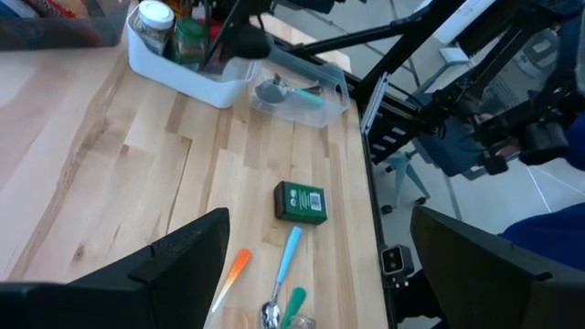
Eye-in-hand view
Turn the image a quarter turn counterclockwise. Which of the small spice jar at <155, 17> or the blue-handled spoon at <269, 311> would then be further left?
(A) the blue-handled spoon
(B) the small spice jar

(B) the small spice jar

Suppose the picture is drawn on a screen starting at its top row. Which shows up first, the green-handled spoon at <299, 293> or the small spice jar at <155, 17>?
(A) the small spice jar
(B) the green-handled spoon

(A) the small spice jar

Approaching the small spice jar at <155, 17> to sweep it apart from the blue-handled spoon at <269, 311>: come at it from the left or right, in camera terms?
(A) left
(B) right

(B) right

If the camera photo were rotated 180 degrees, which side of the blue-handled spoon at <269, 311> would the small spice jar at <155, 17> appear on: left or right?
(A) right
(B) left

(A) right

